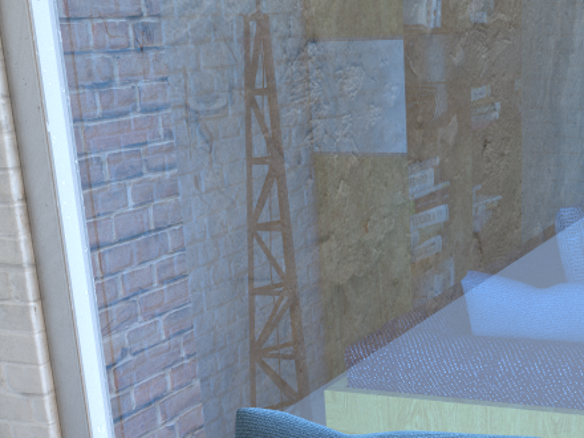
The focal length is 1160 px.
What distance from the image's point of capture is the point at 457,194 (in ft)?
7.47

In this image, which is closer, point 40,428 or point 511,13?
point 511,13

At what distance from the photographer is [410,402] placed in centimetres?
240

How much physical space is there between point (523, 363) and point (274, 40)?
2.63ft

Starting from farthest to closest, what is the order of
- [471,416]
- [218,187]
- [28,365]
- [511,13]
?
[28,365] → [218,187] → [471,416] → [511,13]

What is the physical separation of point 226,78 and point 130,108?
25 cm

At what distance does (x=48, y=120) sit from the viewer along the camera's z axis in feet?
8.67

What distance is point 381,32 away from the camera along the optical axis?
7.55ft

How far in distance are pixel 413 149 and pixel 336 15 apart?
0.29m

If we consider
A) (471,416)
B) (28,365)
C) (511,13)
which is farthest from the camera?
(28,365)

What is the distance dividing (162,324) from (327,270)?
17.7 inches

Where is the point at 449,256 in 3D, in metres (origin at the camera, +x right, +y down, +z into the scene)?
(0.31, 0.07, 2.31)

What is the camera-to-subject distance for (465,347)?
2.32 metres

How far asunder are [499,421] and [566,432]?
14 cm

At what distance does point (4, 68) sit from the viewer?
2.66m

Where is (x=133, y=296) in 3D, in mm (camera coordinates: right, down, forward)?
(-358, 179, 2693)

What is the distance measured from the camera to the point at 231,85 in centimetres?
248

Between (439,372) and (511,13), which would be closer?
(511,13)

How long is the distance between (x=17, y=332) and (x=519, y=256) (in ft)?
3.93

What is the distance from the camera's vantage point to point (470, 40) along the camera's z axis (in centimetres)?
222

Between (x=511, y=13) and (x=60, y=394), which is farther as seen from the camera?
(x=60, y=394)

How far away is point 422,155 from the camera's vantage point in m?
2.30

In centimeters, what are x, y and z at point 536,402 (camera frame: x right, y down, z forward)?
(49, 36, 227)
